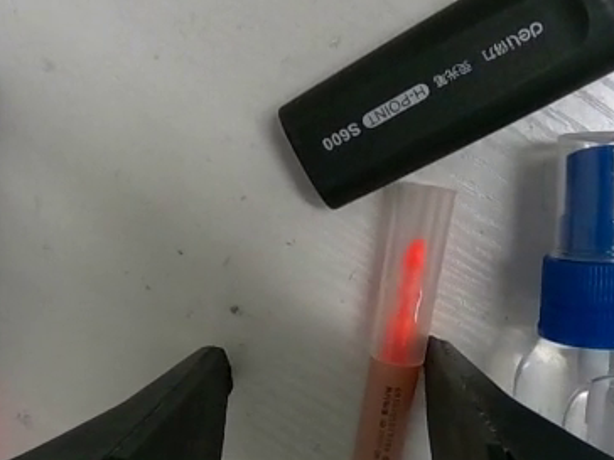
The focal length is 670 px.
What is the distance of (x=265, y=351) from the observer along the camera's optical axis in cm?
15.1

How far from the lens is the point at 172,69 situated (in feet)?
0.479

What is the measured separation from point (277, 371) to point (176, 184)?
0.047 meters

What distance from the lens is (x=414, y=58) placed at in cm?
13.1

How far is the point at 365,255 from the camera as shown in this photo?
14.7 centimetres

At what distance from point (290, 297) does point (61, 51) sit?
0.072m

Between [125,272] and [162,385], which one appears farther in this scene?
[125,272]

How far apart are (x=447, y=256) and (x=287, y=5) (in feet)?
0.208

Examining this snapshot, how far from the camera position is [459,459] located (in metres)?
0.088

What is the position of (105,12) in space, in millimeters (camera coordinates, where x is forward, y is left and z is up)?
(146, 42, 46)

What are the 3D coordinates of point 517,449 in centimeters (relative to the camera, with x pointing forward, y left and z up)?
(8.2, -2.7, -2.8)

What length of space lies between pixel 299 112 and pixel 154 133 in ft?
0.110

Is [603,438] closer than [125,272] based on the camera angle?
Yes

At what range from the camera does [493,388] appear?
107 mm

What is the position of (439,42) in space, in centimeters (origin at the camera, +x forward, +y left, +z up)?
(13.0, -2.6, 3.6)

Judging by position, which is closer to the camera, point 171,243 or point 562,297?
point 562,297

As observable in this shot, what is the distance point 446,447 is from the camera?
100mm

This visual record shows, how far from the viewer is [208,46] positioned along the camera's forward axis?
145mm

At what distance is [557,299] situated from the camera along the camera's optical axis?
12.3 cm

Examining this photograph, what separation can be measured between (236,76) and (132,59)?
2.3 cm

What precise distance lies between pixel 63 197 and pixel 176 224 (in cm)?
2.5
